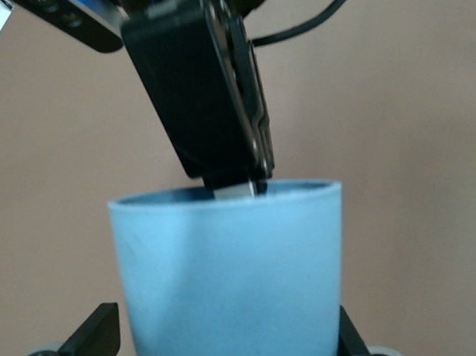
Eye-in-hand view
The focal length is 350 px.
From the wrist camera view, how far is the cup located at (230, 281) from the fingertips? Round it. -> 0.08 metres
